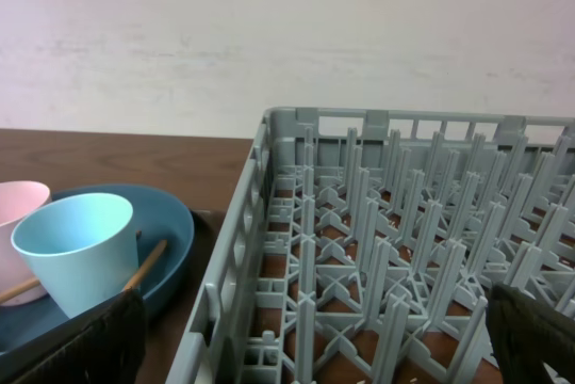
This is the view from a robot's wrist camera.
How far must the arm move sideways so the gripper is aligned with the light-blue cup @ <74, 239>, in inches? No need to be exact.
Left by 8 inches
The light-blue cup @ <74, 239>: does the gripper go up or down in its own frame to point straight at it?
Down
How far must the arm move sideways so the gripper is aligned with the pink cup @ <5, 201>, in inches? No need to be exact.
Left by 10 inches
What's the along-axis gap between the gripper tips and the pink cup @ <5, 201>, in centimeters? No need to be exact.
Around 19 centimeters
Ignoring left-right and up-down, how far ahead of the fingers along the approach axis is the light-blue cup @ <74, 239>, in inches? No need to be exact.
Around 7 inches
